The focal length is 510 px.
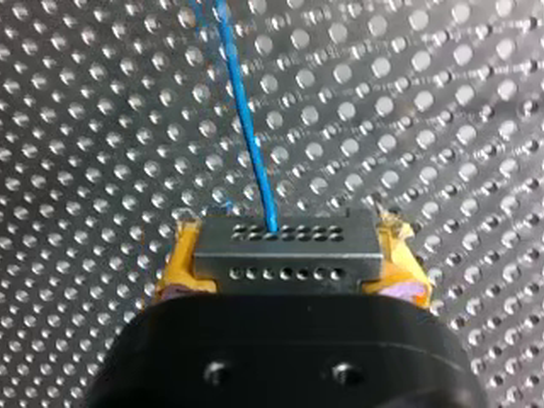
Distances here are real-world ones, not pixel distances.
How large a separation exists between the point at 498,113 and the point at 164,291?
8.13 inches

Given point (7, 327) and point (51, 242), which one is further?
point (7, 327)

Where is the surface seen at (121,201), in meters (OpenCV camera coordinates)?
(-0.094, -0.002, 0.321)

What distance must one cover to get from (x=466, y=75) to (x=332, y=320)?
0.687 feet

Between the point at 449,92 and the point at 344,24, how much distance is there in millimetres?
64

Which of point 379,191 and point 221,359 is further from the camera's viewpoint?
point 379,191

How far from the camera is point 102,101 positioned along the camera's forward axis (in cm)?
30.3

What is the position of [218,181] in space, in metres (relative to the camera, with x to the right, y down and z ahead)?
(-0.032, -0.014, 0.301)

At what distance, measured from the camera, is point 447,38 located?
0.251 metres

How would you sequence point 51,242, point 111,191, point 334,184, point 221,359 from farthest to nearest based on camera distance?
point 51,242 → point 111,191 → point 334,184 → point 221,359

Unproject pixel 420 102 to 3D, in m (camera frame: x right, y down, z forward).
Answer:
(0.077, -0.052, 0.261)

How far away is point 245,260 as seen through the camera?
0.380 ft

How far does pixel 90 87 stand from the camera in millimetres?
303

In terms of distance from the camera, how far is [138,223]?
323mm

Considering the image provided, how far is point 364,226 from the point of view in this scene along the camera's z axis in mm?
124

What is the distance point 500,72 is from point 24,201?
0.294 meters

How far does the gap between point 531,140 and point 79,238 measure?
0.276 metres

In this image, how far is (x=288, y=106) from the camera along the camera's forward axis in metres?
0.279

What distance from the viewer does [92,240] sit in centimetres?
33.4

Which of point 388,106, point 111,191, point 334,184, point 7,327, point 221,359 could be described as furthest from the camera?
point 7,327

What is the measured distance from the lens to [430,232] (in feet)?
0.921

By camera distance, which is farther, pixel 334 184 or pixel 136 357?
pixel 334 184

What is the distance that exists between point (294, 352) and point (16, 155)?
307 mm
